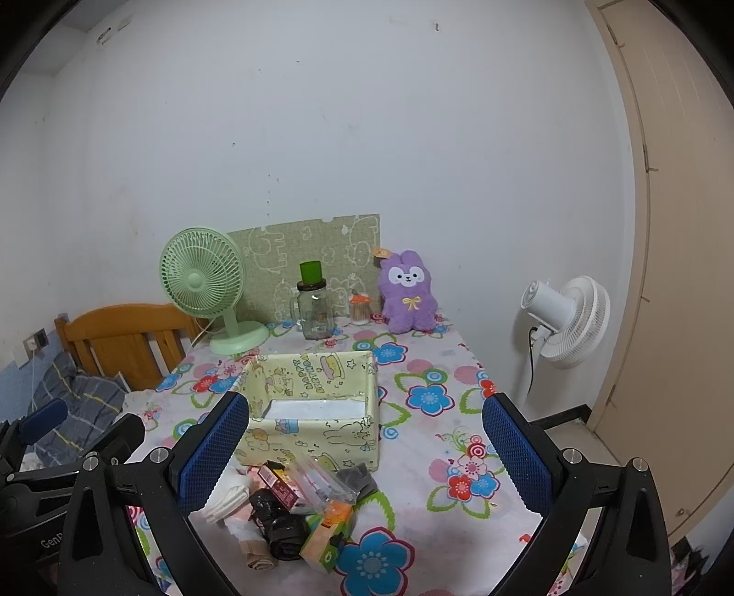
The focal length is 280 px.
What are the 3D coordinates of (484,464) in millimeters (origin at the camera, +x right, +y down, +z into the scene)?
(155, 195, 306)

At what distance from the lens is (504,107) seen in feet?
1.97

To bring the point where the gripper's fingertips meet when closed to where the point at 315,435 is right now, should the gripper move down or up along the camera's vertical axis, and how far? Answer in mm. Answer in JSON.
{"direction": "down", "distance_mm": 99}

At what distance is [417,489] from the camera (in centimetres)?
28.9

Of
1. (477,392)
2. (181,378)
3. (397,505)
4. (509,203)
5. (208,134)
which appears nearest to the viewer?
(397,505)

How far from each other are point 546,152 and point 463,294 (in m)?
0.56

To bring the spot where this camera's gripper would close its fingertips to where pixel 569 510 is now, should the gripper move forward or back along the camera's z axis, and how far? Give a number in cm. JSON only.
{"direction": "back", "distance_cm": 8.8}

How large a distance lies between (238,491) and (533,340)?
0.80 meters

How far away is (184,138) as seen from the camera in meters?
0.58

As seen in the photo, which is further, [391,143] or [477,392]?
[391,143]

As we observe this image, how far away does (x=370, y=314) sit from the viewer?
800 mm

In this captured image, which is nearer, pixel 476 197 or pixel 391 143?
pixel 391 143

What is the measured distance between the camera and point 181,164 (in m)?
0.62

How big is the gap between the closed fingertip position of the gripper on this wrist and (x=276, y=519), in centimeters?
22.4

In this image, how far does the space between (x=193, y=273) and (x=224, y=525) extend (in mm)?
480

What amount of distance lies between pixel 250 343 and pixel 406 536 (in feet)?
1.90

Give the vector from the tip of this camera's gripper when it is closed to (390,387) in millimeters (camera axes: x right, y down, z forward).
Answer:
(43, 94, 359)

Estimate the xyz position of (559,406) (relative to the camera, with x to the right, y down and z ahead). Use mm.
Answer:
(932, 441, 1065)

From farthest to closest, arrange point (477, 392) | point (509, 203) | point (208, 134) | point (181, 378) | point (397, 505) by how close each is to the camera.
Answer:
point (509, 203)
point (208, 134)
point (181, 378)
point (477, 392)
point (397, 505)

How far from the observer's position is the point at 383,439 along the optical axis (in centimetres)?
37.5

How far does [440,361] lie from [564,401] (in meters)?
1.00

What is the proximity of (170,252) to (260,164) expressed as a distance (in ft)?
1.11

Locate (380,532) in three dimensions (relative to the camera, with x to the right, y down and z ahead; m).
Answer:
(0.017, 0.236, 0.238)

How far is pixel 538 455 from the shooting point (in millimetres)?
65

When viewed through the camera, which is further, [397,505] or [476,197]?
[476,197]

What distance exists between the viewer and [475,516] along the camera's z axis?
0.24 meters

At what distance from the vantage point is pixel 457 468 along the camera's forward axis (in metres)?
0.31
